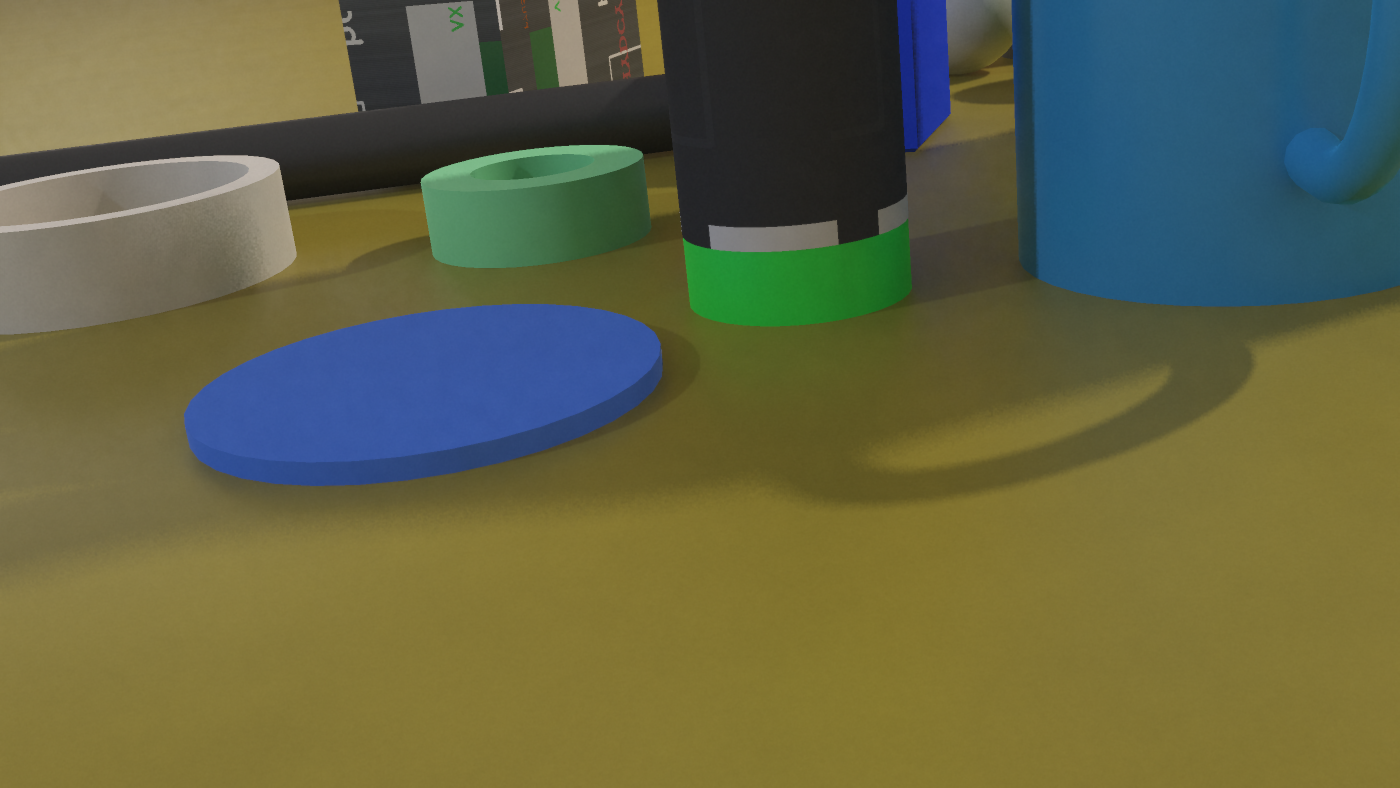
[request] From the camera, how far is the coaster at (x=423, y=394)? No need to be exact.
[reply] 25 cm
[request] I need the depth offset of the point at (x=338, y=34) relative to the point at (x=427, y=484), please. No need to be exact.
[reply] 93 cm
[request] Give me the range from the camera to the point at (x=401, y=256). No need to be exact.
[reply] 38 cm
